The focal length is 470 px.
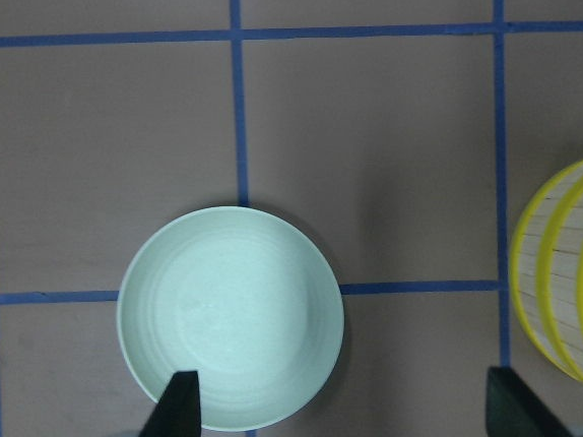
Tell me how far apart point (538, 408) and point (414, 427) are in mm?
367

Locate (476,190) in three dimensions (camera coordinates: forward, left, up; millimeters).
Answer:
(441, -176, 27)

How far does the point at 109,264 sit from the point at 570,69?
47.6cm

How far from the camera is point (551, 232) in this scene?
374 millimetres

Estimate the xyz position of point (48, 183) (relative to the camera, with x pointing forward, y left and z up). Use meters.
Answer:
(0.453, 0.231, 0.033)

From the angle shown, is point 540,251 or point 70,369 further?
point 70,369

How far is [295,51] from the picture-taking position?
44.3cm

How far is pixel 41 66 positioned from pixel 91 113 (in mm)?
66

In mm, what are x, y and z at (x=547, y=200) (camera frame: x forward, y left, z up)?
(407, -226, 16)

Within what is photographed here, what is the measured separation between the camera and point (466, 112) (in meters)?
0.44

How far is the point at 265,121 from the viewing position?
1.461 ft

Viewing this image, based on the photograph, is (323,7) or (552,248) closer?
(552,248)

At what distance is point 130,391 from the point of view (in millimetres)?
457

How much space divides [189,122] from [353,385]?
29.6cm

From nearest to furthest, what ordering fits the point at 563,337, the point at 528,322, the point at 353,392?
the point at 563,337
the point at 528,322
the point at 353,392

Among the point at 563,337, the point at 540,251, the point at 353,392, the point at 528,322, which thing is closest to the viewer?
the point at 563,337

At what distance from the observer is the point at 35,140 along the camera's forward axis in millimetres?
452

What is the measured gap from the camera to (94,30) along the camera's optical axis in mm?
448

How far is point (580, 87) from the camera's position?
17.11 inches

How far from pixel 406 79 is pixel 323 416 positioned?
1.083ft

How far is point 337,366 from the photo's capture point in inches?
17.72

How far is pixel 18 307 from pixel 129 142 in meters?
0.19

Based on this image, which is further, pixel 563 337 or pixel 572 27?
pixel 572 27
